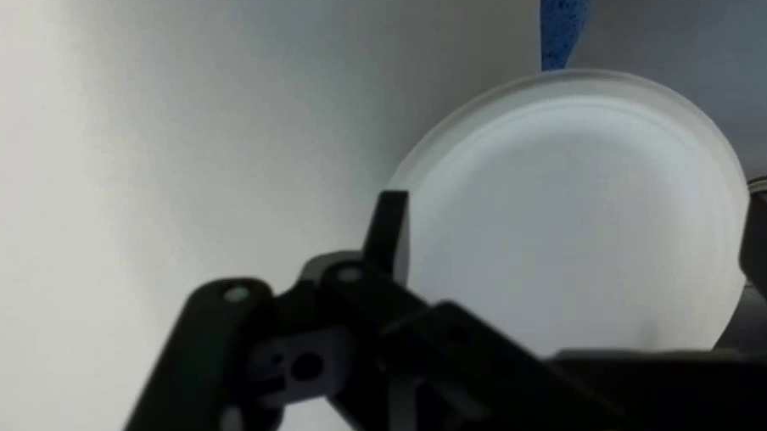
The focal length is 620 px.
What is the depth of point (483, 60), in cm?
33.3
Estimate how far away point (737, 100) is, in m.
0.451
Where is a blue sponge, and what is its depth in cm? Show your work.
Pixel: (566, 10)
Endpoints: (539, 15), (586, 18)
Span in the image = √((586 - 539)² + (18 - 15)²) = 47 px
Physical span ≈ 2.6 cm
Distance = focal length · physical span / span in the image = 620 · 2.6 / 47 = 34.3 cm
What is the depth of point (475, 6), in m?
0.324
